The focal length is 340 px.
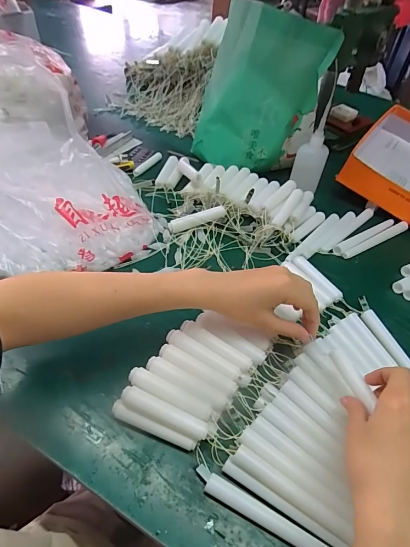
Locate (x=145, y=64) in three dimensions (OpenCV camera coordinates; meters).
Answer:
(-0.146, -0.505, 0.942)

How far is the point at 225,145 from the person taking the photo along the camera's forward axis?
659 mm

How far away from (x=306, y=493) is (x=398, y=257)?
40.8cm

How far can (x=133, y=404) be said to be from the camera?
0.320 m

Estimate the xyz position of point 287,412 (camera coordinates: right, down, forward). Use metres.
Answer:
(0.083, 0.140, 0.324)

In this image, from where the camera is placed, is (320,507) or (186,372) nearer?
(320,507)

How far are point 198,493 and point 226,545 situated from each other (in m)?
0.047

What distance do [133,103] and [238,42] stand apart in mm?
389

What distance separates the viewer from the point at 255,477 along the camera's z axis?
0.282 metres

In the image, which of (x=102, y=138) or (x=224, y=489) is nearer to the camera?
(x=224, y=489)

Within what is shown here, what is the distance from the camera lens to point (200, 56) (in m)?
0.841

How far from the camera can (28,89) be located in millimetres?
630

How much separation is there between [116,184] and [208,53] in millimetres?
471

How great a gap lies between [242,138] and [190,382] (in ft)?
1.499

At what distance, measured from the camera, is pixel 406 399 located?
0.773 ft

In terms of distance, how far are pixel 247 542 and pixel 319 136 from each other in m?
0.569

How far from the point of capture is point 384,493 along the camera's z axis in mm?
205

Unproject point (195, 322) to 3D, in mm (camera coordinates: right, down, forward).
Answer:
(-11, 59, 392)

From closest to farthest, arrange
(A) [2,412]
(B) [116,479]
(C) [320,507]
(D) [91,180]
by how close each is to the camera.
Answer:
(C) [320,507], (B) [116,479], (A) [2,412], (D) [91,180]

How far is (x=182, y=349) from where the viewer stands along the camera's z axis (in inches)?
14.36

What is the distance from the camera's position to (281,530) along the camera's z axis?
0.867 ft

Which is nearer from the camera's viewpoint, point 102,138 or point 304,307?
point 304,307

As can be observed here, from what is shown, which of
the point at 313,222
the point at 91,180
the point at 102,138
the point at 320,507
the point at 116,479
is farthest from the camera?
the point at 102,138
